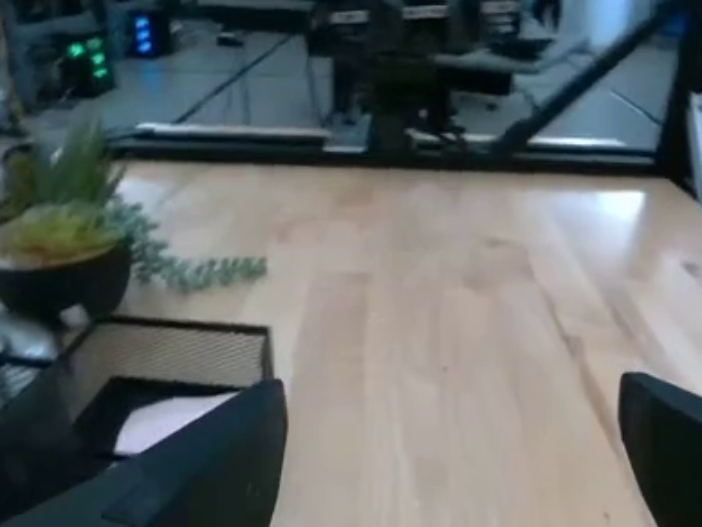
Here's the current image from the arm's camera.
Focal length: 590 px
camera to the point at (699, 495) longer than camera to the point at (284, 29)? Answer: no
If I'm looking through this camera, how far away is the point at (643, 289), in mm? Answer: Close to 472 mm.
camera to the point at (110, 372) distance pls
Report lengths in mm. Answer: Estimated at 359 mm.
How far into the scene is the point at (6, 213), counting from the camera, in mm? Answer: It's 423 mm away.
Let me know the depth of the point at (363, 490). Report lengths in mm. Answer: 290 mm, roughly.
How far does the camera sit from the point at (498, 302), in mm? Answer: The depth is 456 mm.
Work out how far the point at (284, 29) is from the point at (6, 213). Report lengths in mm. Answer: Around 1033 mm, point to point.
